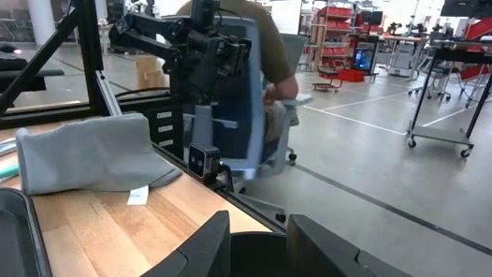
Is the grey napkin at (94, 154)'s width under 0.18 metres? Yes.
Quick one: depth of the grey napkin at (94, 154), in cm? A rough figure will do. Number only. 42
